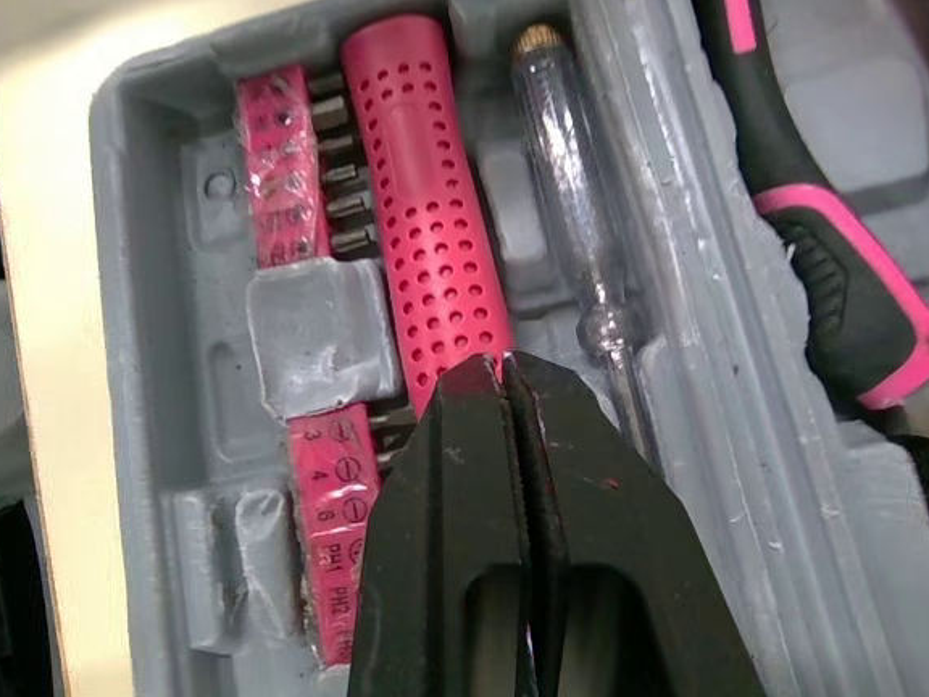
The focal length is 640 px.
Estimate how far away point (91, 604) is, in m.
0.141
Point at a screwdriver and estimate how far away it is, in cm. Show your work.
Position in the image: (587, 246)
Edges: (558, 256), (620, 240)
Apparent span = √((620 − 558)² + (256 − 240)²) = 64 px
Actual span ≈ 1.2 cm
Depth = focal length × actual span ÷ apparent span = 640 × 1.2 ÷ 64 = 12.0 cm
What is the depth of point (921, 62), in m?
0.118
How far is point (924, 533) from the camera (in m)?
0.099
